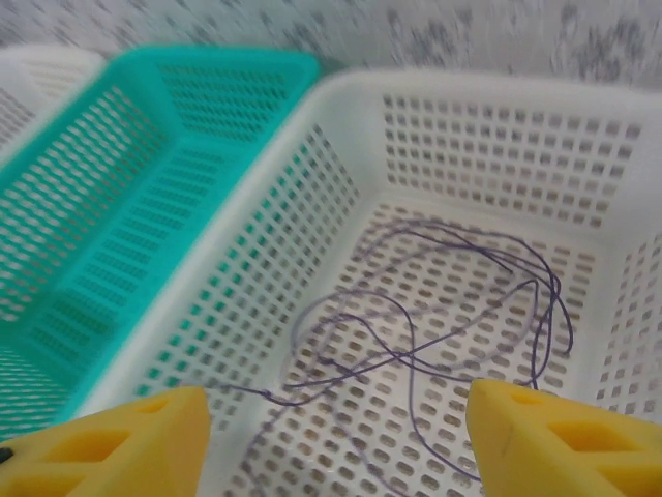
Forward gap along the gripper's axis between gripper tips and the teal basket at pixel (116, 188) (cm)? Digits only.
36.2
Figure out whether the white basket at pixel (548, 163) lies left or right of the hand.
right
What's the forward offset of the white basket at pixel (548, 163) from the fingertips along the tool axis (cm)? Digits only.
20.0
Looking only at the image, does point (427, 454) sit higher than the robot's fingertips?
No.
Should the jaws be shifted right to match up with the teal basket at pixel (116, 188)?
No.
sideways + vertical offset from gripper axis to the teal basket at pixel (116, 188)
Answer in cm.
23.9 left, 5.8 down
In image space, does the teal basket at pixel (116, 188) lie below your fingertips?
No.
